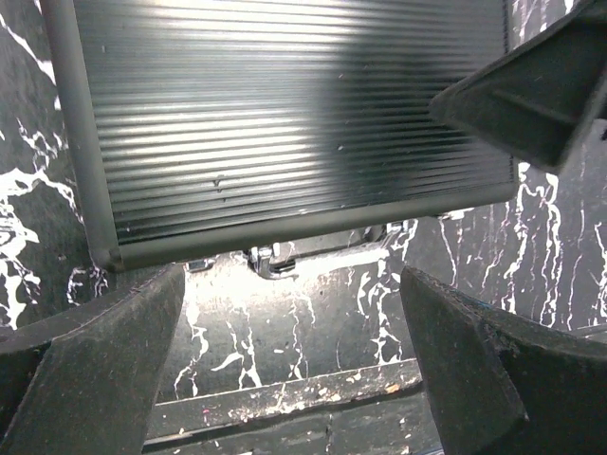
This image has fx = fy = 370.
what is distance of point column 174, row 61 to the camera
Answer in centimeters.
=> 18.2 centimeters.
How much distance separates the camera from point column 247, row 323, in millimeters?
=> 276 millimeters.
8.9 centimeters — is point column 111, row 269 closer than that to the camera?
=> No.
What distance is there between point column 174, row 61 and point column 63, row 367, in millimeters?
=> 156 millimeters.
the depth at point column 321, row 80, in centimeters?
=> 21.2 centimeters.
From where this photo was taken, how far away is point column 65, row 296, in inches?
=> 9.1 inches.
